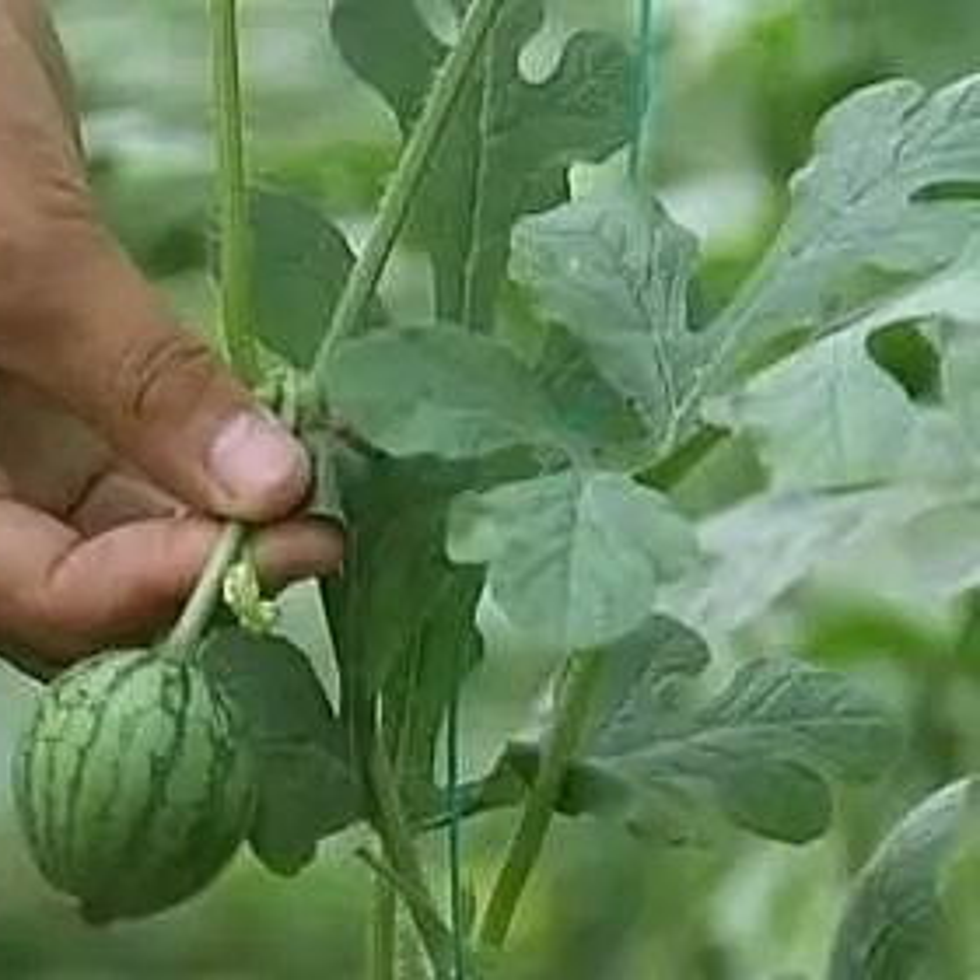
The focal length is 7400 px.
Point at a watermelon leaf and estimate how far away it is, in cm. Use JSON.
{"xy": [719, 743], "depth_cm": 165.2}
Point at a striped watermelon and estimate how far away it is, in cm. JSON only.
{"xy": [134, 785], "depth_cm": 150.6}
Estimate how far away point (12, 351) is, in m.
1.697
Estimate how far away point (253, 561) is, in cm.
156.3
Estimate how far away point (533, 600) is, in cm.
148.9
